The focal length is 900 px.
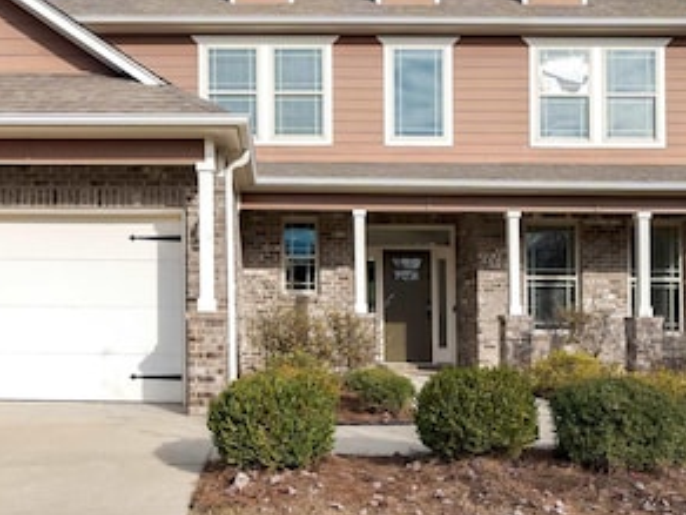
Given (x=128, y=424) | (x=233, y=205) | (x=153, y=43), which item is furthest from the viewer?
(x=153, y=43)

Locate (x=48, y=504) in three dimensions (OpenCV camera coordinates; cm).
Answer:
(-202, 168, 613)

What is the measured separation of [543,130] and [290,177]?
179 inches

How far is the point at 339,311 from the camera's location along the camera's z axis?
1434 centimetres

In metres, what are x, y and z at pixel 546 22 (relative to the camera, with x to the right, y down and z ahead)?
(3.28, -3.83, 14.68)

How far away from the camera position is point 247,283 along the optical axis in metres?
14.7

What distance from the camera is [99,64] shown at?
413 inches

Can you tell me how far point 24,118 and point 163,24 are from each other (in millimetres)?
5911

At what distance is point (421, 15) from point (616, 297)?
18.5ft

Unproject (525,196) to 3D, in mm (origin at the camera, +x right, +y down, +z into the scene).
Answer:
(2779, -967, 14151)

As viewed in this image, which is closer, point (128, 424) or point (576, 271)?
point (128, 424)

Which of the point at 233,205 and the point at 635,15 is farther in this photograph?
the point at 635,15

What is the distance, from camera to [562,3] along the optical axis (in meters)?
15.3

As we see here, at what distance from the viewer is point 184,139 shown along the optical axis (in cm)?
947

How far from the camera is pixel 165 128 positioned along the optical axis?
9.23 metres

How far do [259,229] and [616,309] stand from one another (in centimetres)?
600

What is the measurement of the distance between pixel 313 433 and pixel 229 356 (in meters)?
3.11

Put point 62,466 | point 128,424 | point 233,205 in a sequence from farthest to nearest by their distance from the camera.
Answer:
point 233,205, point 128,424, point 62,466

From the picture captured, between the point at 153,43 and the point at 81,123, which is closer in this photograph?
the point at 81,123

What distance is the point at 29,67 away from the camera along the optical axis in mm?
10434

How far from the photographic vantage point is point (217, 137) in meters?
9.61

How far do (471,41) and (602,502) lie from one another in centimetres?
1009

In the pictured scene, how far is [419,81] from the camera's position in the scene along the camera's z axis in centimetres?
1505
